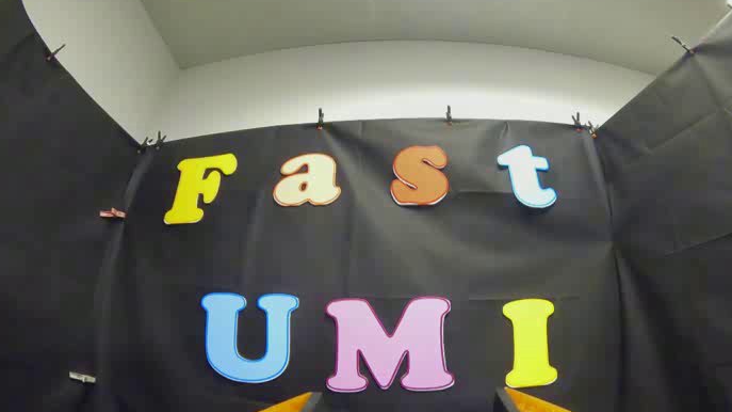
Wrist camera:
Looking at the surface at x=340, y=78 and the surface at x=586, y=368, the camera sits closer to the surface at x=586, y=368.
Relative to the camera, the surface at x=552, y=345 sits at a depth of seven hundred ninety-six millimetres.
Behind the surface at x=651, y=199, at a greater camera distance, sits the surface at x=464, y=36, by one thousand two hundred fourteen millimetres.
